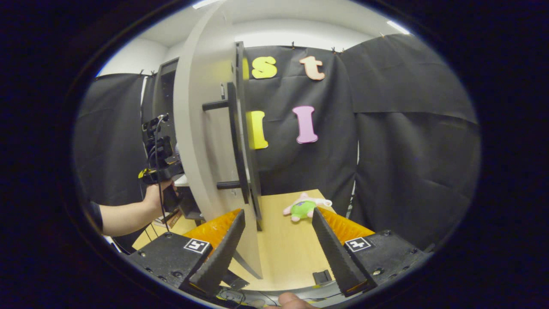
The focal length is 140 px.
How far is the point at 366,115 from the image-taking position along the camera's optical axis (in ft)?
2.61

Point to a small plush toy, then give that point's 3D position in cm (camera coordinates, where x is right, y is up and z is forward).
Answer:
(302, 208), at (12.9, -27.0, 60.2)

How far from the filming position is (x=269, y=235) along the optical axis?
0.54 metres

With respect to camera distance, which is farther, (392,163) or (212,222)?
(392,163)

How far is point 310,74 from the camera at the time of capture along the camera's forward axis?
85.1cm

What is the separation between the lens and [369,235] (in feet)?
0.22

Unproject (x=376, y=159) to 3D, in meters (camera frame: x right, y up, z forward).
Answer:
(0.718, -0.008, 0.784)

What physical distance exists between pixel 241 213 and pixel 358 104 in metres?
1.10

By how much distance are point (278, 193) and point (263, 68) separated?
44.33 inches

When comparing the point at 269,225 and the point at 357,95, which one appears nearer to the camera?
the point at 269,225

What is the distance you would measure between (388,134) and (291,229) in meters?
0.85

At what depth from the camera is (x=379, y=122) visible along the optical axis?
70.0 cm

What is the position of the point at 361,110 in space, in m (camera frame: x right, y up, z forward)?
(0.646, 0.399, 0.827)

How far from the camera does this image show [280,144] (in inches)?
38.34

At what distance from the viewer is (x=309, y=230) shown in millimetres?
543

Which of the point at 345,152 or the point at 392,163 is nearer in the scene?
the point at 392,163

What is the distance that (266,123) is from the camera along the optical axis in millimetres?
942
